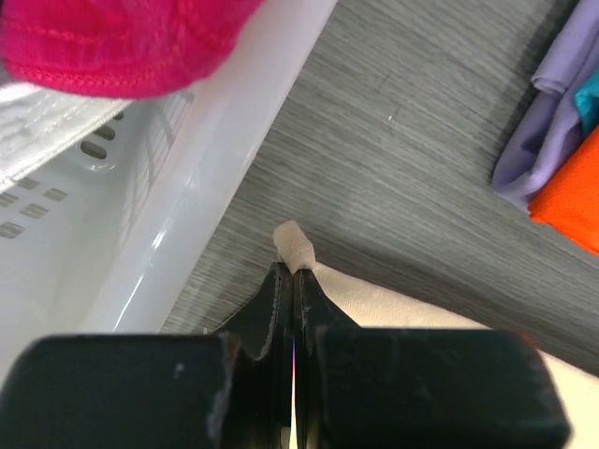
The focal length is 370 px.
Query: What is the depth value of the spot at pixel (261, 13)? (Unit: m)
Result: Depth: 0.061 meters.
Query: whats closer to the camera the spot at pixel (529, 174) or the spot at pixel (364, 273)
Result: The spot at pixel (529, 174) sits closer.
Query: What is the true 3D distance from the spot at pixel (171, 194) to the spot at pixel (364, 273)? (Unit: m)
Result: It's about 0.143 meters.
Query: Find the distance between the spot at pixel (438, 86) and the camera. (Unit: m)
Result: 0.174 meters or so.
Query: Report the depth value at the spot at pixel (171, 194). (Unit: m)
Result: 0.070 meters or so.
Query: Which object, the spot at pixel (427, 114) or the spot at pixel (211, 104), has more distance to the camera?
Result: The spot at pixel (427, 114), it's more distant.
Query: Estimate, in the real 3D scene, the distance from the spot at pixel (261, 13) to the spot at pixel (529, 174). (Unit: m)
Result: I get 0.152 meters.
